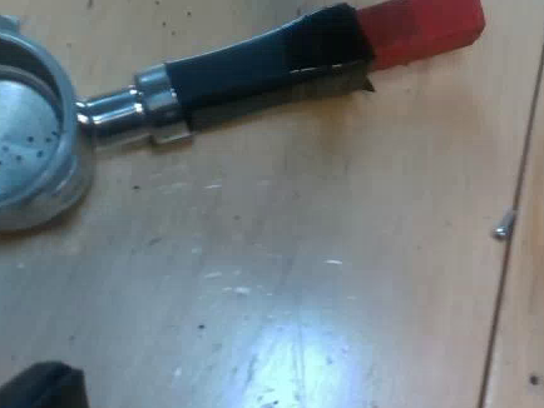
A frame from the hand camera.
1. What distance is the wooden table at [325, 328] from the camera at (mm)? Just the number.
263
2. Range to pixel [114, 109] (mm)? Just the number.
264
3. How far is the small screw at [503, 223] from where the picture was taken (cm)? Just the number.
28.2
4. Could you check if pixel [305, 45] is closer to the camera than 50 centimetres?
Yes
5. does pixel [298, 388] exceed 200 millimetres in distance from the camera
Yes
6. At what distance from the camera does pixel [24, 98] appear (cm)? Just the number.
27.4
